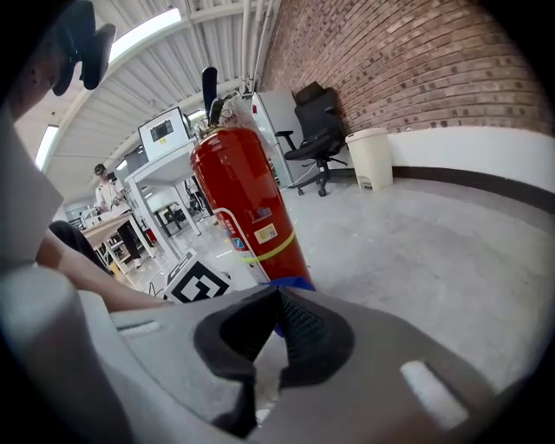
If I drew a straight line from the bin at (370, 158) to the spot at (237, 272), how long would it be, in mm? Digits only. 1001
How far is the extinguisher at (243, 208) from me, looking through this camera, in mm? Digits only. 187
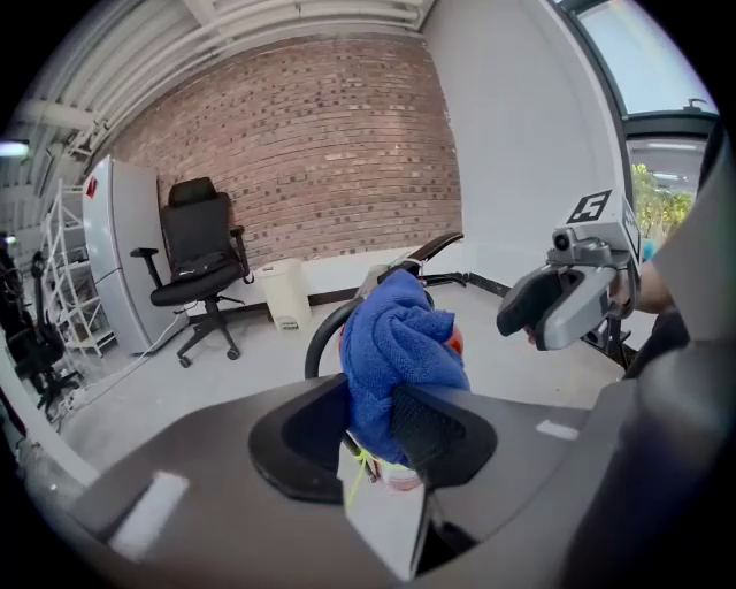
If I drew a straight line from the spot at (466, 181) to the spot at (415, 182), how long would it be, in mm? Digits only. 427
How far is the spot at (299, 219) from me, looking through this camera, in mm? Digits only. 1167
